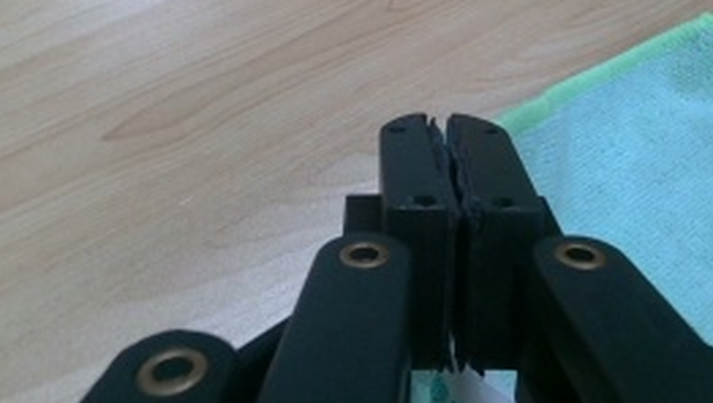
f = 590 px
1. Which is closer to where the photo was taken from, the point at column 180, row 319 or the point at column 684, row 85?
the point at column 180, row 319
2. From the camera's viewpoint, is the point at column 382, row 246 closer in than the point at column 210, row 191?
yes
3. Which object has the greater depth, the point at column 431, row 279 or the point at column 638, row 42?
the point at column 638, row 42
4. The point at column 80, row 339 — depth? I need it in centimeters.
about 18 centimetres
